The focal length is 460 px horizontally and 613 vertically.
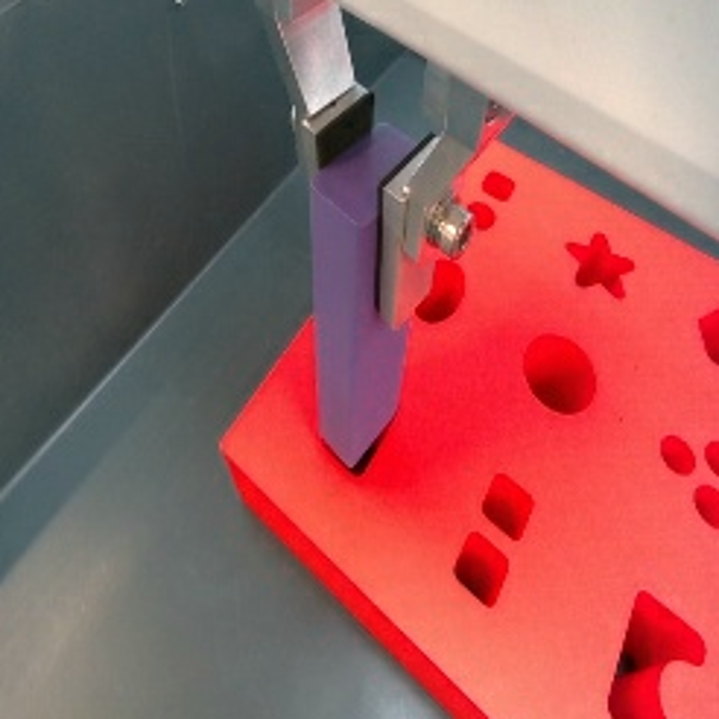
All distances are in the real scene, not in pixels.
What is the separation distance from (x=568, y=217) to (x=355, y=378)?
183 millimetres

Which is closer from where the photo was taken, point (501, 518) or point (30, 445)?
point (501, 518)

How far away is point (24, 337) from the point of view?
0.237 m

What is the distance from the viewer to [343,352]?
152mm

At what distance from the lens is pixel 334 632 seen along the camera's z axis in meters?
0.220

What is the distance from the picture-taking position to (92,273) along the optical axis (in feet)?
0.844

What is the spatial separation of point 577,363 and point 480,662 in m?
0.125

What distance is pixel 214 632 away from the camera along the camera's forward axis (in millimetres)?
219

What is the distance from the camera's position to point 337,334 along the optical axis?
0.149 meters

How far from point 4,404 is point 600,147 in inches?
11.24

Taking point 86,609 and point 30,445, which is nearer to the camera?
point 86,609

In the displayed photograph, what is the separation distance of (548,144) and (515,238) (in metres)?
0.157

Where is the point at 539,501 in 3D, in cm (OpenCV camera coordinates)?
(7.8, 4.6, 19.9)

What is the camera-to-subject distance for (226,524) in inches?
9.52

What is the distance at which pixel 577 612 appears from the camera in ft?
0.592

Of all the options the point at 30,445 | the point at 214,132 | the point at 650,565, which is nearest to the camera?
the point at 650,565

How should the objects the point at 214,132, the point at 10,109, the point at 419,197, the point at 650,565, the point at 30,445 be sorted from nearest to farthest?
the point at 419,197
the point at 650,565
the point at 10,109
the point at 30,445
the point at 214,132

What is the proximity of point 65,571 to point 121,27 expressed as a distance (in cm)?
21.8

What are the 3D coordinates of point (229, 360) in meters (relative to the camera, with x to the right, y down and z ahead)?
(-0.082, 0.001, 0.286)

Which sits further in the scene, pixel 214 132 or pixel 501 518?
pixel 214 132

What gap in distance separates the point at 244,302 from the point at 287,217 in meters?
0.066

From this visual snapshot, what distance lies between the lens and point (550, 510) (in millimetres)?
197

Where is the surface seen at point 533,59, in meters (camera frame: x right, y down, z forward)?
(0.026, -0.034, 0.069)
